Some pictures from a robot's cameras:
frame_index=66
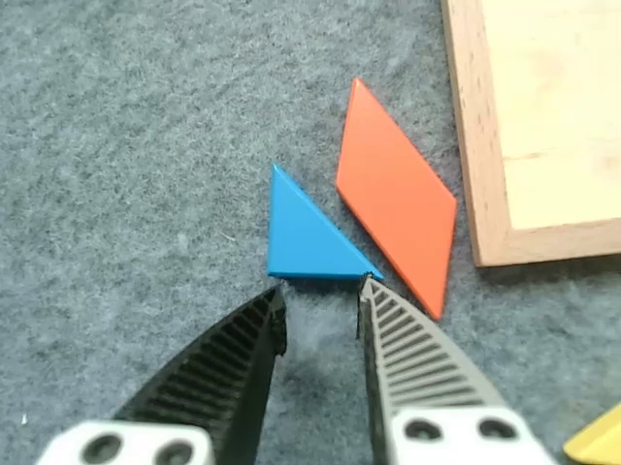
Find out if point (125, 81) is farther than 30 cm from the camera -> No
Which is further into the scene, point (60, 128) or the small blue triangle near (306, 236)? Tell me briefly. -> Point (60, 128) is farther.
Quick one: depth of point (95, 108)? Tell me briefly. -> Maybe 15.1 cm.
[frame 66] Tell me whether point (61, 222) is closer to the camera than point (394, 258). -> No
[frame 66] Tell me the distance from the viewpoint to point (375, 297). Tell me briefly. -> It's roughly 11.6 cm from the lens.
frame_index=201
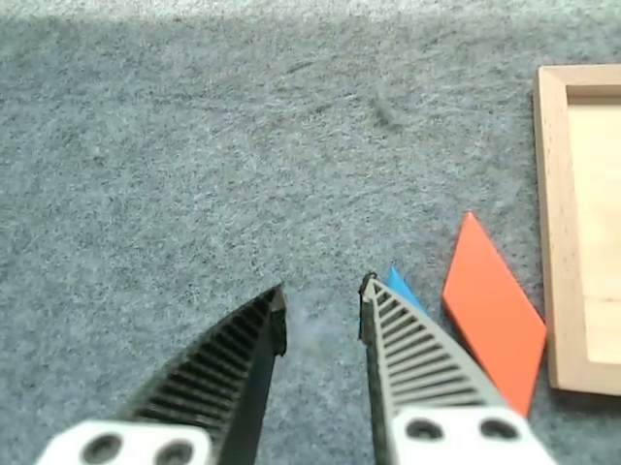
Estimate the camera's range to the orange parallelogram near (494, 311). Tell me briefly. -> It's roughly 14.7 cm from the lens.
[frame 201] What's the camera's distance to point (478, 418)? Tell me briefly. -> Depth: 7.4 cm.
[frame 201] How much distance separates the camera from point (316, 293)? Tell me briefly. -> That's 17.0 cm.
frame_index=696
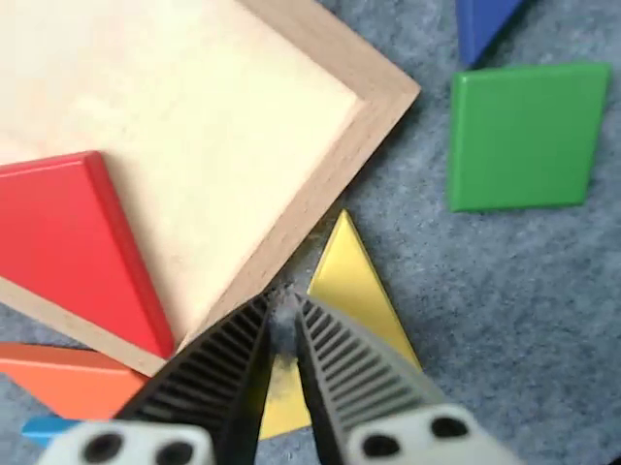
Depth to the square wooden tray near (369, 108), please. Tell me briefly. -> I'd estimate 10.7 cm.
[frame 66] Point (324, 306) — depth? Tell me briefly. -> Roughly 13.4 cm.
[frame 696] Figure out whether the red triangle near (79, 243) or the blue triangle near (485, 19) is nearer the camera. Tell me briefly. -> The blue triangle is closer to the camera.
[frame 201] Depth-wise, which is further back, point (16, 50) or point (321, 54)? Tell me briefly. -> Point (16, 50) is more distant.
